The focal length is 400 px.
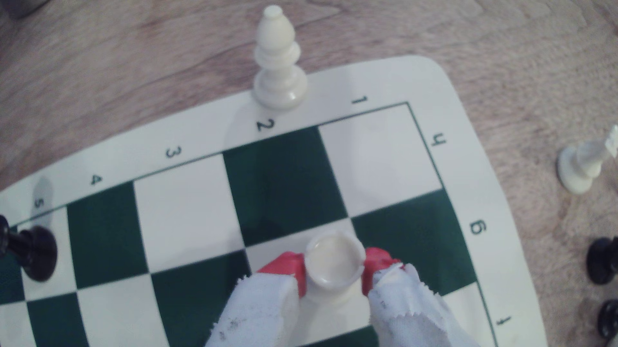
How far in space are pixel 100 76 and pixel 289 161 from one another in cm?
10.7

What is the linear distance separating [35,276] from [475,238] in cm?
17.9

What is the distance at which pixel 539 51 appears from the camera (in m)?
0.171

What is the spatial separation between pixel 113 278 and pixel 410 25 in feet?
0.554

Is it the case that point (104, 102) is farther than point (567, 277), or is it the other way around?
point (104, 102)

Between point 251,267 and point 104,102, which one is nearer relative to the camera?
point 251,267

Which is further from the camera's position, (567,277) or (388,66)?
(388,66)

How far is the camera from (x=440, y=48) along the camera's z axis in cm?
16.6

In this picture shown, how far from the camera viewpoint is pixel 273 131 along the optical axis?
0.485 ft

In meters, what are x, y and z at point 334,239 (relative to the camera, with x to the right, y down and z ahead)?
(0.003, 0.016, 0.112)

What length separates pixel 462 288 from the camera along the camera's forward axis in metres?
0.128

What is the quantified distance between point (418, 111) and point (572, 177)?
75 mm

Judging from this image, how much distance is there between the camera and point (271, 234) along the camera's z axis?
134 millimetres

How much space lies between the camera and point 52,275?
12.2 centimetres

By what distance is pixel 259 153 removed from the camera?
0.144 meters

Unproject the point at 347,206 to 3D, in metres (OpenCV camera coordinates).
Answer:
(0.008, 0.008, 0.138)

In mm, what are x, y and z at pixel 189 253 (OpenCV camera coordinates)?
(-47, 25, 130)

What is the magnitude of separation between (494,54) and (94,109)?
0.627ft

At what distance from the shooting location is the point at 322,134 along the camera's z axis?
0.485 ft

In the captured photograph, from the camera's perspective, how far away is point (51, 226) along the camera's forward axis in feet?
0.426

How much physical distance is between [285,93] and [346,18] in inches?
2.18
